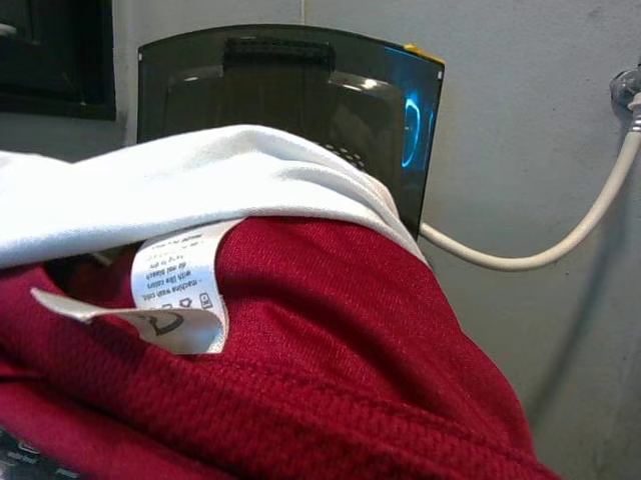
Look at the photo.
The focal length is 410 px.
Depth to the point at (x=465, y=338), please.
8.3 cm
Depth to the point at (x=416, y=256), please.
10.4 cm
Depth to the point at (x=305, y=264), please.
8.2 cm
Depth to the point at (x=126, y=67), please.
71.1 cm
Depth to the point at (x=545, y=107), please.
57.2 cm
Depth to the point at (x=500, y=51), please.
57.4 cm
